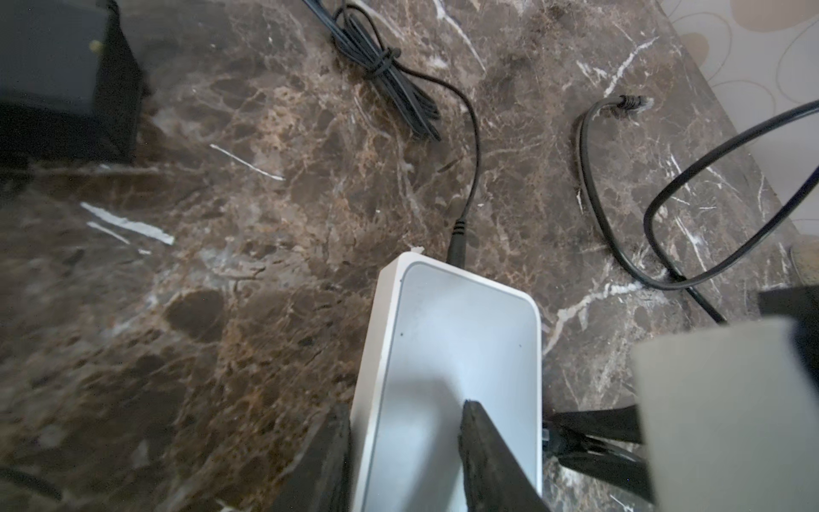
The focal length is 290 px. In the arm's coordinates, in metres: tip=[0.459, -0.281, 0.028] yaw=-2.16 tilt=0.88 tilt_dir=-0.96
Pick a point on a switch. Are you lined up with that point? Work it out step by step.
Switch: pixel (457, 337)
Spot straight below the gripper: (402, 421)
Offset right in the picture: about 0.019 m
Offset up in the picture: about 0.025 m
Picture right, in the arm's axes = (cos(yaw), sin(yaw)) = (cos(-2.16), sin(-2.16)) = (-0.556, -0.831)
Picture up, in the arm's axes = (-sin(yaw), cos(yaw)) = (0.831, -0.556)
Move = offset right * picture right + offset up * picture up = 0.019 * (-0.556, -0.831) + 0.025 * (0.831, -0.556) = (0.010, -0.030) m
Target = tip + move = (0.459, -0.281) + (0.010, -0.030) = (0.469, -0.311) m
Distance to move = sqrt(0.010^2 + (-0.030)^2) = 0.032 m
Lined up (within 0.02 m)? 0.032 >= 0.02, so no
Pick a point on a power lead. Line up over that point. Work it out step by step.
Power lead: pixel (459, 239)
Spot straight below the gripper: (402, 421)
Offset right in the picture: about 0.033 m
Offset up in the picture: about 0.068 m
Picture right, in the arm's axes = (cos(yaw), sin(yaw)) = (cos(-2.16), sin(-2.16)) = (-0.556, -0.831)
Picture up, in the arm's axes = (-sin(yaw), cos(yaw)) = (0.831, -0.556)
Move = offset right * picture right + offset up * picture up = 0.033 * (-0.556, -0.831) + 0.068 * (0.831, -0.556) = (0.038, -0.065) m
Target = tip + move = (0.459, -0.281) + (0.038, -0.065) = (0.497, -0.346) m
Distance to move = sqrt(0.038^2 + (-0.065)^2) = 0.075 m
Lined up before moving (within 0.02 m)? 0.075 >= 0.02, so no
